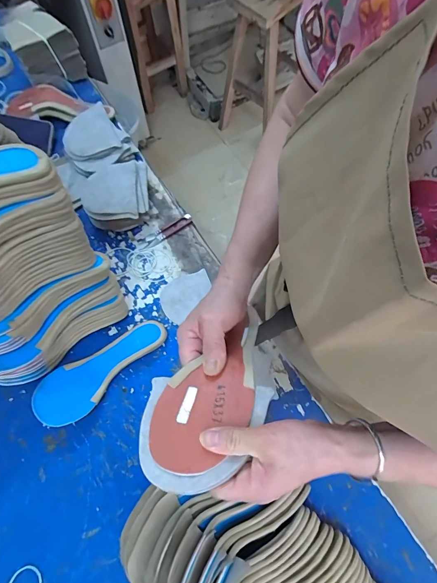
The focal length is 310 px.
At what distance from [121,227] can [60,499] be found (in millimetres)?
478

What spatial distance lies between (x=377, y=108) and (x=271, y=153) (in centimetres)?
19.2

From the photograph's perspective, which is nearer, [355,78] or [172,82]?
[355,78]

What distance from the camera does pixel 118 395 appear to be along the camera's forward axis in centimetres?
51.1

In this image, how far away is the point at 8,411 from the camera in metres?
0.499

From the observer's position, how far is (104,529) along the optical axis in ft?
1.374

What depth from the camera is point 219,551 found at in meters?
0.344

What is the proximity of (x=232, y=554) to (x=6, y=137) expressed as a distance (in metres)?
0.787

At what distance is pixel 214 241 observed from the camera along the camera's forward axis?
143.2cm

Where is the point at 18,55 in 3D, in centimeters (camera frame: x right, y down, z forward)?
(-39.8, -45.5, 73.5)

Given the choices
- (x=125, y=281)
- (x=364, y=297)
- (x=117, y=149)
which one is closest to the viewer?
(x=364, y=297)

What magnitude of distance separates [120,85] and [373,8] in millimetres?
1405

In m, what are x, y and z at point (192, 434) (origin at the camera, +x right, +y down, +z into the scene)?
(-0.022, 0.128, 0.259)

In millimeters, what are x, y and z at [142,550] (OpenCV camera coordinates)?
(-96, 328, 349)

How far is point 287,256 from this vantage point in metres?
0.251

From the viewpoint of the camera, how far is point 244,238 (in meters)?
0.355

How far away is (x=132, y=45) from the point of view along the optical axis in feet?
4.526

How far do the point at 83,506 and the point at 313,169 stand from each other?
0.529 m

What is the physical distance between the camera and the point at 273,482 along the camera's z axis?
22.3 cm

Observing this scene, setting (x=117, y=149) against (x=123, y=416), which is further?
(x=117, y=149)

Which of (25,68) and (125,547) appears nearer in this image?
(125,547)

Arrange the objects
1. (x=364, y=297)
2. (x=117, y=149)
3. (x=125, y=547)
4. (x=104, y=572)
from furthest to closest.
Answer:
1. (x=117, y=149)
2. (x=104, y=572)
3. (x=125, y=547)
4. (x=364, y=297)

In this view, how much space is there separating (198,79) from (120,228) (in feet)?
4.756
